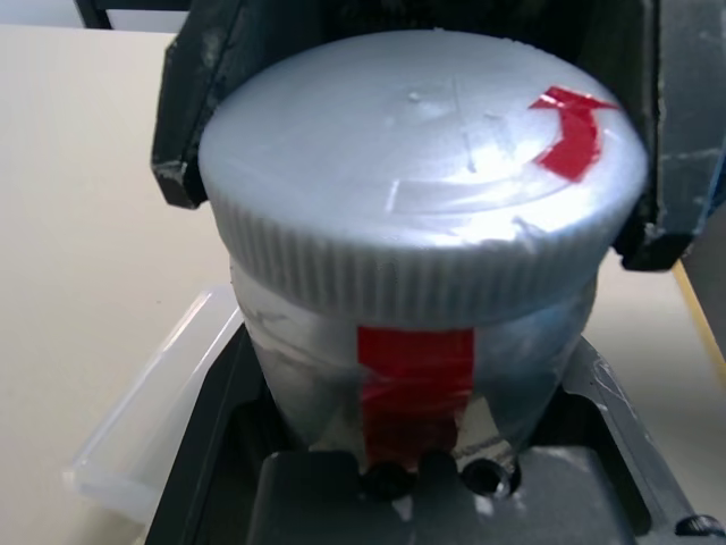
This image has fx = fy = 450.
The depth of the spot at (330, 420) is 72 mm.
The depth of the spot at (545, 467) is 60 mm.
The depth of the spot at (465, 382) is 62 mm.
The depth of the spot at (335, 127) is 59 mm.
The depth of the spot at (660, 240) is 57 mm.
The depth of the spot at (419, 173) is 53 mm.
